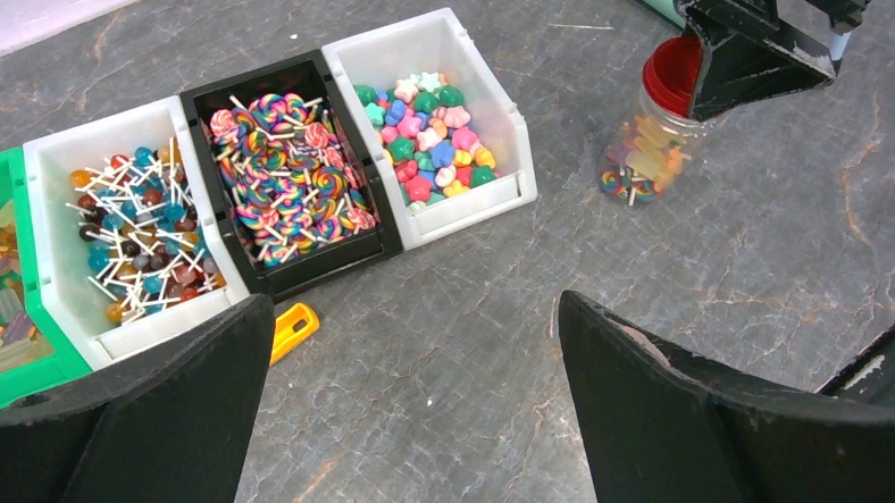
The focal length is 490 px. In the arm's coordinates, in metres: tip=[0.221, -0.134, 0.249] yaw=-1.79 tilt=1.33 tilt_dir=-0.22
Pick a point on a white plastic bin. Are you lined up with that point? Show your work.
White plastic bin: pixel (421, 44)
Going straight down, the gripper lands at: (427, 407)
Error right in the image ≈ 0.001 m
Error up in the image ≈ 0.303 m
Image right, in the arm's axes = (cos(yaw), sin(yaw)) = (cos(-1.79), sin(-1.79)) = (-0.217, -0.976)
Image up, in the arm's axes = (-sin(yaw), cos(yaw)) = (0.976, -0.217)
Move = error right × image right + error up × image up = 0.001 × (-0.217, -0.976) + 0.303 × (0.976, -0.217) = (0.296, -0.067) m
Goal = tip + move = (0.221, -0.134) + (0.296, -0.067) = (0.517, -0.201) m
Length of the move = √(0.296² + (-0.067)²) = 0.303 m
Lined up (within 0.02 m)? 0.303 ≥ 0.02, so no
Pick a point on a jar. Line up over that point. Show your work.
Jar: pixel (659, 139)
Going straight down, the gripper lands at: (427, 407)
Error right in the image ≈ 0.180 m
Error up in the image ≈ 0.180 m
Image right, in the arm's axes = (cos(yaw), sin(yaw)) = (cos(-1.79), sin(-1.79)) = (-0.217, -0.976)
Image up, in the arm's axes = (-sin(yaw), cos(yaw)) = (0.976, -0.217)
Move = error right × image right + error up × image up = 0.180 × (-0.217, -0.976) + 0.180 × (0.976, -0.217) = (0.137, -0.215) m
Goal = tip + move = (0.221, -0.134) + (0.137, -0.215) = (0.358, -0.349) m
Length of the move = √(0.137² + (-0.215)²) = 0.255 m
Lined up before moving (within 0.02 m)? 0.255 ≥ 0.02, so no
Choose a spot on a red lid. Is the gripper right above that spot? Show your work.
Red lid: pixel (672, 65)
Going straight down, the gripper lands at: (427, 407)
Error right in the image ≈ 0.173 m
Error up in the image ≈ 0.203 m
Image right, in the arm's axes = (cos(yaw), sin(yaw)) = (cos(-1.79), sin(-1.79)) = (-0.217, -0.976)
Image up, in the arm's axes = (-sin(yaw), cos(yaw)) = (0.976, -0.217)
Move = error right × image right + error up × image up = 0.173 × (-0.217, -0.976) + 0.203 × (0.976, -0.217) = (0.161, -0.213) m
Goal = tip + move = (0.221, -0.134) + (0.161, -0.213) = (0.382, -0.347) m
Length of the move = √(0.161² + (-0.213)²) = 0.267 m
Lined up (within 0.02 m)? 0.267 ≥ 0.02, so no
